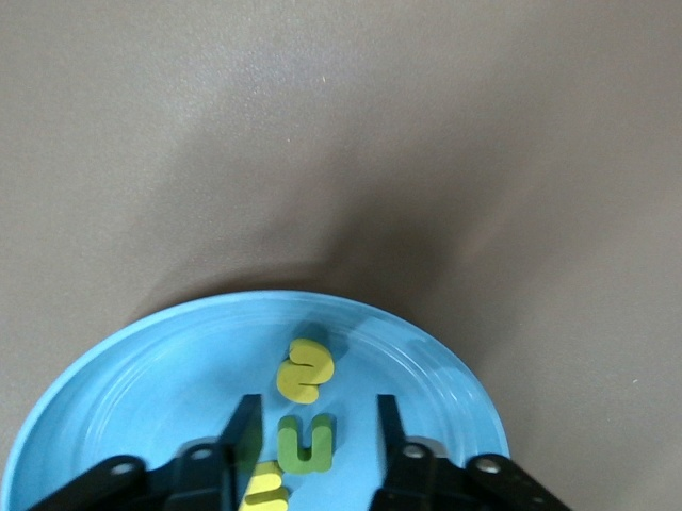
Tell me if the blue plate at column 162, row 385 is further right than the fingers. no
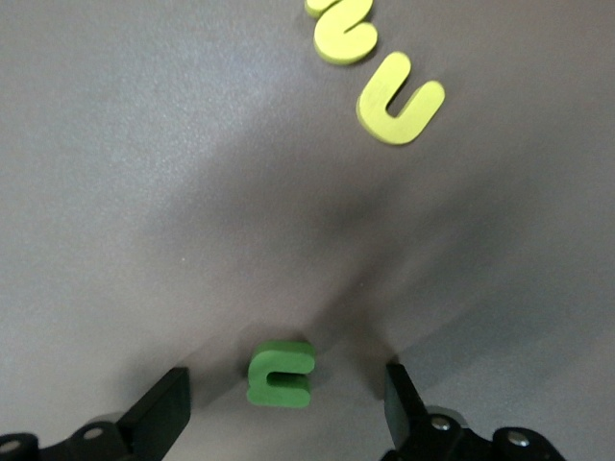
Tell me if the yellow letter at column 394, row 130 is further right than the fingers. yes
